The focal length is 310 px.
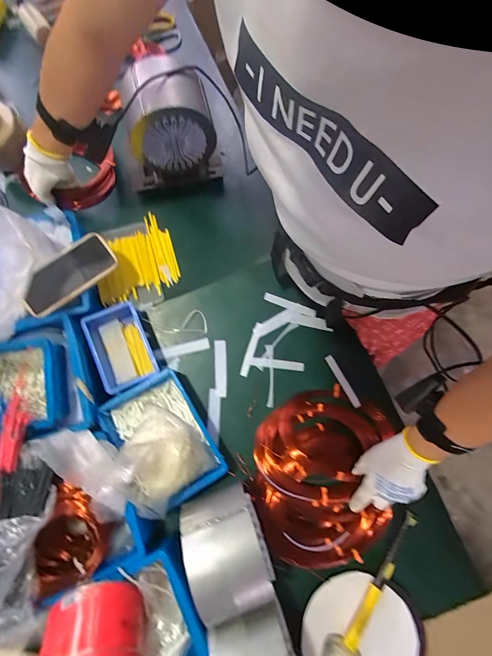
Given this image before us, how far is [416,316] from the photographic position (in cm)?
48.6

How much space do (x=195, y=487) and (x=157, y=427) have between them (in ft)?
0.393

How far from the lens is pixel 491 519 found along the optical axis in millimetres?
1349

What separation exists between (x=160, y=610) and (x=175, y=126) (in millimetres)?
798

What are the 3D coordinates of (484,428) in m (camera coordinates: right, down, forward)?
(0.258, 0.109, 0.331)

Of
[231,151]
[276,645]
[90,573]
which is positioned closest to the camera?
[276,645]

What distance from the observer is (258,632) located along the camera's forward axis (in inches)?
16.19

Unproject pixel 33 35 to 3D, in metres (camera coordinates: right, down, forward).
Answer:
(-0.513, -0.705, 0.736)

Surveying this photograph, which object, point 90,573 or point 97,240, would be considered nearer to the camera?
point 90,573

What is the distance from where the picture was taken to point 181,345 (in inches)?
23.85

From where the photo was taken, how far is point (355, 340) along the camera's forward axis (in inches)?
24.68

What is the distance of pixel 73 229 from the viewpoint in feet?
1.828

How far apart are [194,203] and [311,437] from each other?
1.872 ft

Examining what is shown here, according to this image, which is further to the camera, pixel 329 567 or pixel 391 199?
pixel 329 567

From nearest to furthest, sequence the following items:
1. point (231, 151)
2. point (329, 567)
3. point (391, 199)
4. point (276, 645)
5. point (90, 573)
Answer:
point (391, 199)
point (276, 645)
point (90, 573)
point (329, 567)
point (231, 151)

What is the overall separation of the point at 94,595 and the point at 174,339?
40.4cm

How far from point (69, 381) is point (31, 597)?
31.0cm

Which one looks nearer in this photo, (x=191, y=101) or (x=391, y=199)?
(x=391, y=199)

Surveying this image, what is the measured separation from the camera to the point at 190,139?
1.860ft

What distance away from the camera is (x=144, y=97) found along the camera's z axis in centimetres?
50.1

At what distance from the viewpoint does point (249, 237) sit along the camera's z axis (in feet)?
2.217

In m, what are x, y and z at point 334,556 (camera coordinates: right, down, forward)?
(0.151, 0.392, 0.523)

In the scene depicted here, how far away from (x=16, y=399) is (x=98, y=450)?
0.530 feet
